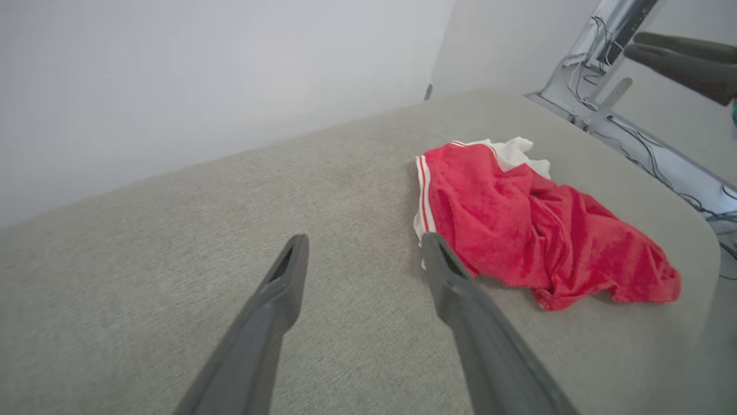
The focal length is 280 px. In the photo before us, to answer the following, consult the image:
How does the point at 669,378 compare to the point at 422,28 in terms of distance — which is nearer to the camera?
the point at 669,378

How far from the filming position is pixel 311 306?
0.23 meters

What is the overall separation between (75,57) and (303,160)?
0.893 ft

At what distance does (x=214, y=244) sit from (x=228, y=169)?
11.6cm

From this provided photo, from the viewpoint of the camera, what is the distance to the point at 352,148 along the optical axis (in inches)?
15.86

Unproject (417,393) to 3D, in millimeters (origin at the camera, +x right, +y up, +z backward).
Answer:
(36, -142, -205)

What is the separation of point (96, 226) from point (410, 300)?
0.31 meters

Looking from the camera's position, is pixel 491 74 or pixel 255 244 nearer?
pixel 255 244

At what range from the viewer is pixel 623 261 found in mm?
275

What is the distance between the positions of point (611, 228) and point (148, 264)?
16.99 inches

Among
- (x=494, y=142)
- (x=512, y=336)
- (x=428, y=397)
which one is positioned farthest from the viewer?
(x=494, y=142)

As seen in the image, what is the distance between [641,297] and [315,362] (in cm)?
31.5

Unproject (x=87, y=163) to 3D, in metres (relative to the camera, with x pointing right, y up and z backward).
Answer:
(-0.373, 0.049, -0.362)

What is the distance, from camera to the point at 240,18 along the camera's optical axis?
0.38 meters

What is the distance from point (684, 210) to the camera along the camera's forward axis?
42.8 cm

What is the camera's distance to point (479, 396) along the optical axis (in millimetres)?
61

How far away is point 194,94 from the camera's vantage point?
0.40m

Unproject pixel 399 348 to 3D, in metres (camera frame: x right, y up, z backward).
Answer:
(0.025, -0.117, -0.222)

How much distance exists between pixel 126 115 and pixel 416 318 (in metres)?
0.43

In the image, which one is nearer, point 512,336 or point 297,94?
point 512,336

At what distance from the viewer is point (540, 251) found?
268 millimetres

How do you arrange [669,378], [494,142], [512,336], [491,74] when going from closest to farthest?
[512,336], [669,378], [494,142], [491,74]

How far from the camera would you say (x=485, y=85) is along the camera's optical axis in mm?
1063
